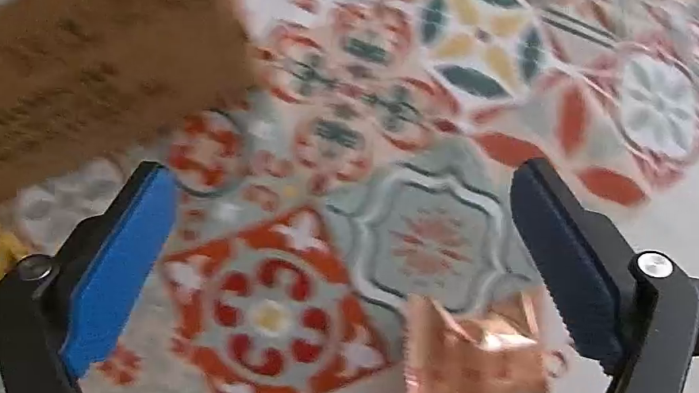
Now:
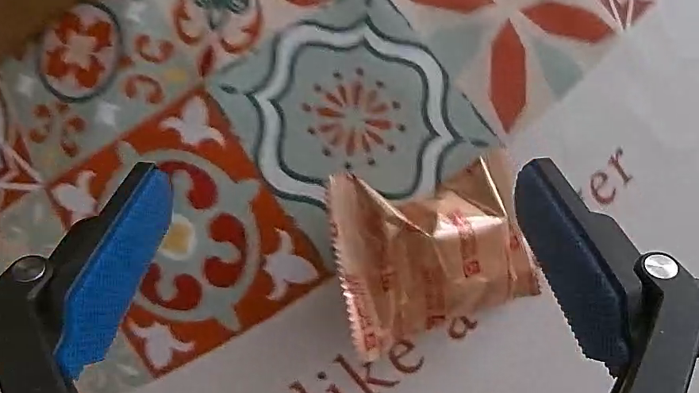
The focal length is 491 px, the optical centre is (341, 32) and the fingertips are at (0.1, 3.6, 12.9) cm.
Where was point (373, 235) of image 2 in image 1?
[436, 341]
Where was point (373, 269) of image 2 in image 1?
[430, 365]
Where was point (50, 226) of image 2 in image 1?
[157, 293]
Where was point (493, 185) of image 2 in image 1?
[529, 313]
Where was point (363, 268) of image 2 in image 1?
[424, 364]
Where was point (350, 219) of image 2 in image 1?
[421, 327]
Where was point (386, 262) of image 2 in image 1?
[442, 362]
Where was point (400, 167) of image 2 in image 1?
[460, 289]
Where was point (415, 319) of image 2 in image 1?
out of view
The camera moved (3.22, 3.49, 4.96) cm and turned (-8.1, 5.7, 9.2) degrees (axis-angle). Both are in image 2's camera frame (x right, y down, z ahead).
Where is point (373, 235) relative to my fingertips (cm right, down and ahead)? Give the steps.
Match in image 1: (436, 341)
Lens distortion: too large to triangulate
Depth ~ 15.6 cm
Right of the camera ~ 1.1 cm
Down from the camera ~ 6.9 cm
Offset = (right, down, depth) - fingertips = (1.1, 6.9, 15.6) - (0.1, 3.6, 12.9) = (1.0, 3.3, 2.7) cm
Between the fingers? no
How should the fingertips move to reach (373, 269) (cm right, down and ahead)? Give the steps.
Match in image 1: (430, 365)
Lens distortion: too large to triangulate
Depth ~ 15.1 cm
Right of the camera ~ 1.1 cm
Down from the camera ~ 8.0 cm
Offset = (right, down, depth) - fingertips = (1.1, 8.0, 15.1) - (0.1, 3.6, 12.9) = (1.0, 4.4, 2.2) cm
Between the fingers? no
